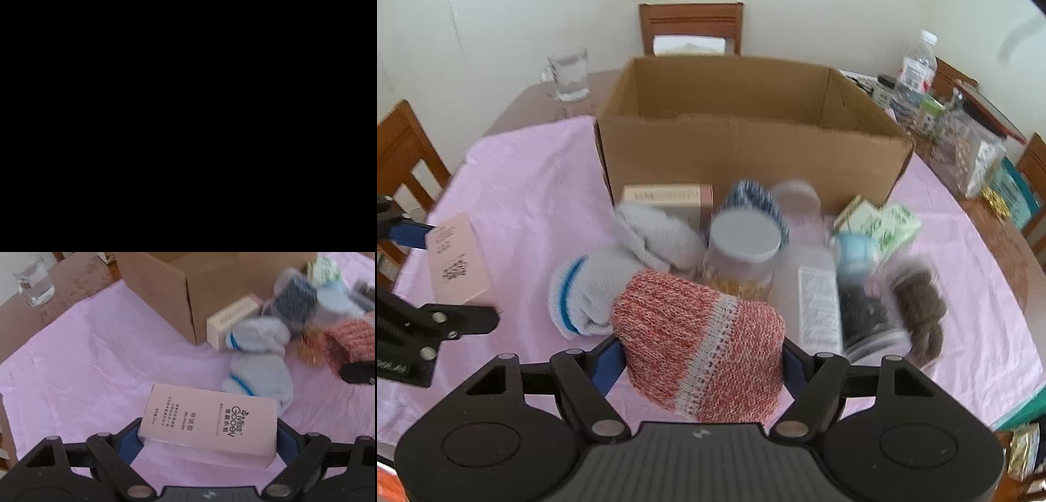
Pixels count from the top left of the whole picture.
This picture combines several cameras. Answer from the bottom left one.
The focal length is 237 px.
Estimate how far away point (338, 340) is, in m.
0.178
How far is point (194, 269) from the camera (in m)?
0.408
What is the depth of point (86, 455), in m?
0.082
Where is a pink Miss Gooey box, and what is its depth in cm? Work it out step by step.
Location: (212, 422)
Edges: (142, 418), (276, 435)
Apparent size = √((276 - 142)² + (435 - 418)²) = 135 px
True size ≈ 7.6 cm
Distance from the camera = focal length · true size / apparent size = 237 · 7.6 / 135 = 13.3 cm
